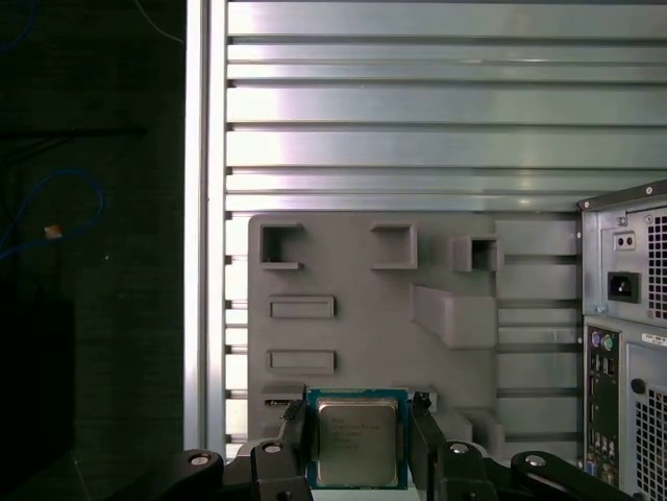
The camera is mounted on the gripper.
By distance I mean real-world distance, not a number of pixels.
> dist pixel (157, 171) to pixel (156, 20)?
46.1 centimetres.
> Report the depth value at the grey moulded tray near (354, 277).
36.4 centimetres.
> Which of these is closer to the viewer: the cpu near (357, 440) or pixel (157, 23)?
The cpu near (357, 440).
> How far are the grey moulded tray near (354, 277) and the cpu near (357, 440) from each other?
22.1 centimetres.
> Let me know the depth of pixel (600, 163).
37.3 centimetres.
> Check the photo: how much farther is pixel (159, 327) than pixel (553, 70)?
84.9 centimetres.
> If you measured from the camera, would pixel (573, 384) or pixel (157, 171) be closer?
Pixel (573, 384).
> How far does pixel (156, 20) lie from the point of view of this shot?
123.8 centimetres.
